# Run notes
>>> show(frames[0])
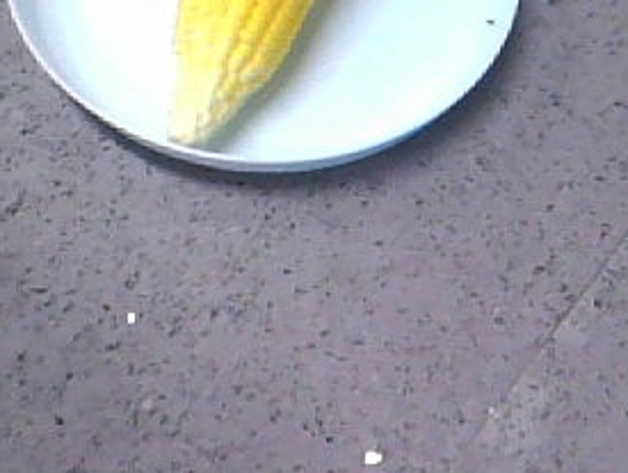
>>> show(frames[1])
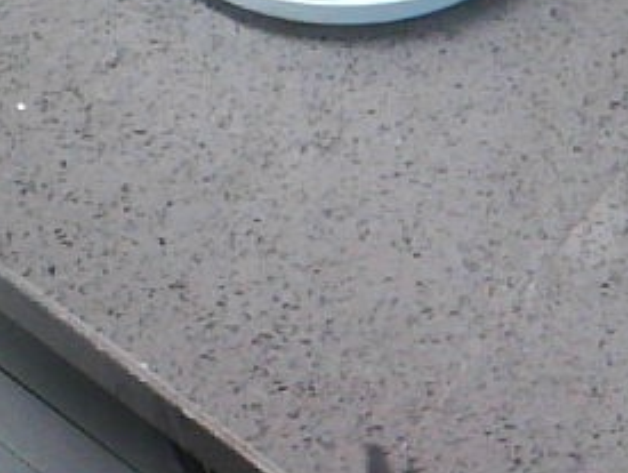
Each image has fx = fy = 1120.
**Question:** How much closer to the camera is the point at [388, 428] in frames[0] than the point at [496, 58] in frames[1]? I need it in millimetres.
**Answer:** 56 millimeters

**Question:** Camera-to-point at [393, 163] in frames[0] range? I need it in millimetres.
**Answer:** About 391 millimeters

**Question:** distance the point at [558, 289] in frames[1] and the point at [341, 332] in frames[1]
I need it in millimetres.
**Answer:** About 69 millimeters

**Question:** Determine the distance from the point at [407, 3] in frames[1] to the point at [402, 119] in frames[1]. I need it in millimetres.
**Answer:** About 41 millimeters

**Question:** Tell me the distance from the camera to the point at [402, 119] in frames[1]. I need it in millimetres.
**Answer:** About 384 millimeters

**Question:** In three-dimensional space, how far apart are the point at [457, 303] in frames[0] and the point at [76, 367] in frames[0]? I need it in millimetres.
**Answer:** About 123 millimeters

